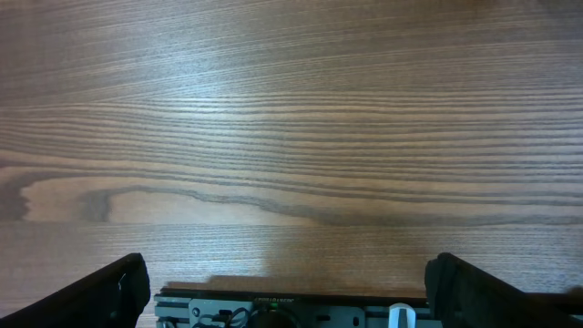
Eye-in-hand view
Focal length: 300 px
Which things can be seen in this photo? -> A wood-grain surface, two black gripper fingers, and some gripper hardware
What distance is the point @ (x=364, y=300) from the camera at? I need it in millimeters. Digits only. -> 328
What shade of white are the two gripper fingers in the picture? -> They aren't white; they're black.
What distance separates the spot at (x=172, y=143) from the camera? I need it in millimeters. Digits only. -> 349
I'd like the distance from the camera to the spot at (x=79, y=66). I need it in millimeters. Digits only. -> 356
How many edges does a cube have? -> Twelve edges
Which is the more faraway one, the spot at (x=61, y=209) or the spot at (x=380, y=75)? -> spot at (x=61, y=209)
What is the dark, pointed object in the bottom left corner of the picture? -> It is one of the gripper's black fingers.
